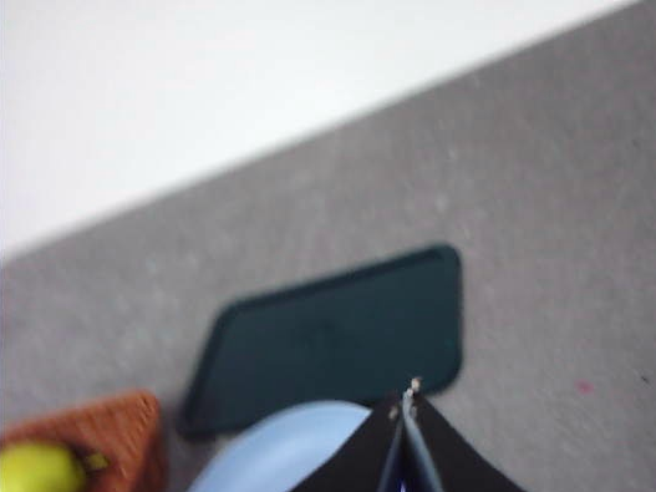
Query: Right or left: which way to slide the gripper toward the lemon located at 41,476?
A. right
B. left
Result: B.
Query: How far must I push the gripper forward so the fingertips line up with the lemon located at 41,476?
A. 15 cm
B. 25 cm
Result: B.
Query: Determine the vertical component, in the gripper camera image, of the lemon located at 41,476's offset from the gripper's pointing line.
A. down by 22 cm
B. up by 22 cm
Result: A.
